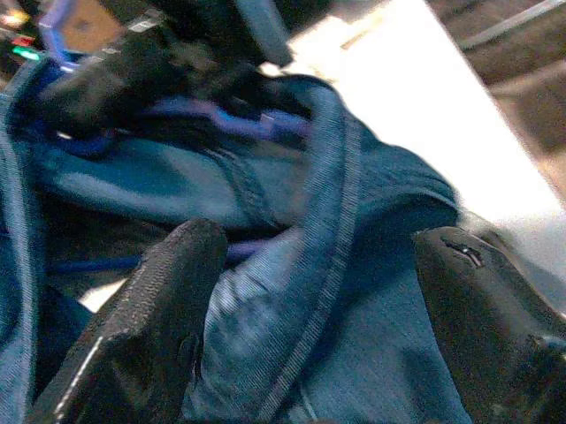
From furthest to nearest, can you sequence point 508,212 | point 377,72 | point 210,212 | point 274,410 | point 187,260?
point 377,72 → point 508,212 → point 210,212 → point 274,410 → point 187,260

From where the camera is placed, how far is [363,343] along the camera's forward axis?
0.473 ft

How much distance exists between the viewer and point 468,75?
1.138ft

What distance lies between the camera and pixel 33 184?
0.165 m

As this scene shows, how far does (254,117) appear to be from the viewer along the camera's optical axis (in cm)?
18.1

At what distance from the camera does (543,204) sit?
0.236 meters

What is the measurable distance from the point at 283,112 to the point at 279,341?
104 mm

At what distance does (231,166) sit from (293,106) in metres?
0.042

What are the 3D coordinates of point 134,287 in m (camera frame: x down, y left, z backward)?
(0.014, 0.028, -0.066)

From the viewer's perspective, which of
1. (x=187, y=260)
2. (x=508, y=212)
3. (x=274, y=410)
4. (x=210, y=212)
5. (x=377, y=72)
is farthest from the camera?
(x=377, y=72)

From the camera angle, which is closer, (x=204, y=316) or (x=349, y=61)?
(x=204, y=316)

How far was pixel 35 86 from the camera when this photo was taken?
171mm

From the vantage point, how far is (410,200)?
5.60 inches

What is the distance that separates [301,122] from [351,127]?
0.097ft

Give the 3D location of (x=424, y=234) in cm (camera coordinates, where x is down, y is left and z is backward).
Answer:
(0.6, -3.6, -9.4)

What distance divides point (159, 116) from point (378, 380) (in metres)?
0.160

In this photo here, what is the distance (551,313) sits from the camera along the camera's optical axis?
2.43 inches

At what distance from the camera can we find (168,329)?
0.214ft

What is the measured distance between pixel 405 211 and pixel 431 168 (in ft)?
0.074

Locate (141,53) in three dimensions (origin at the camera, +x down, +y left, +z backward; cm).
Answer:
(-7.1, 6.5, -15.9)

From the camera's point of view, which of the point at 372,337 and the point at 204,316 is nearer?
the point at 204,316

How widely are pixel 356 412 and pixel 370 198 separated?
0.081 meters

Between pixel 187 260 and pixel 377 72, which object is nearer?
pixel 187 260
